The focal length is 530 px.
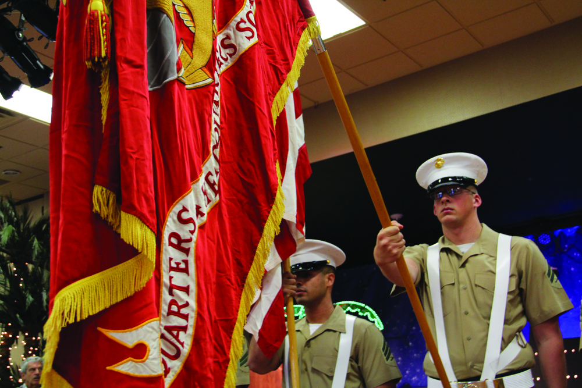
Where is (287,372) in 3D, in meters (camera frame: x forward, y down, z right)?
(2.22, 0.75, -0.01)

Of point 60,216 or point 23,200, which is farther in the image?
point 23,200

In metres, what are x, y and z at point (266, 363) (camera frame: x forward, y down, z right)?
(2.07, 0.66, -0.10)

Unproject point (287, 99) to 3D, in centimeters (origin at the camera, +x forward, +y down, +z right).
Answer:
(175, -31, -1)

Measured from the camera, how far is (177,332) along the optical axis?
1063 mm

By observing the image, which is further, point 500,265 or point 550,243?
point 550,243

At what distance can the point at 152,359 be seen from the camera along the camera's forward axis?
36.7 inches

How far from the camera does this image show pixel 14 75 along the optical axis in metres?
4.65

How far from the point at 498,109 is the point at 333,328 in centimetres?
292

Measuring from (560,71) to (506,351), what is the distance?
3384 mm

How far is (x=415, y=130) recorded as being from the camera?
505cm

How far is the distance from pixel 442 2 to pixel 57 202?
386cm

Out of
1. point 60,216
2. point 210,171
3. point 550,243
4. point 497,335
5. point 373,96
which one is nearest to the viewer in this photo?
point 60,216

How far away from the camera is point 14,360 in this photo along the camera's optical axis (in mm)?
7598

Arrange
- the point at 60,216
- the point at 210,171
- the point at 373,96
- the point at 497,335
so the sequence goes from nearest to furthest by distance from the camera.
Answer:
the point at 60,216
the point at 210,171
the point at 497,335
the point at 373,96

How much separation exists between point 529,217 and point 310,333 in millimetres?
5088

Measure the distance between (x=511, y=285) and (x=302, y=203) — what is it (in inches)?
33.5

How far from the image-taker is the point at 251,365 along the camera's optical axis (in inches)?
81.4

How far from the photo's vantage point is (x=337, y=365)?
251 cm

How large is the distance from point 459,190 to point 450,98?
297 centimetres

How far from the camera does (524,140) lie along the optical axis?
5145 millimetres

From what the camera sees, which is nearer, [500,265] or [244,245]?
[244,245]

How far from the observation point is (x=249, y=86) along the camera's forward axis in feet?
5.00
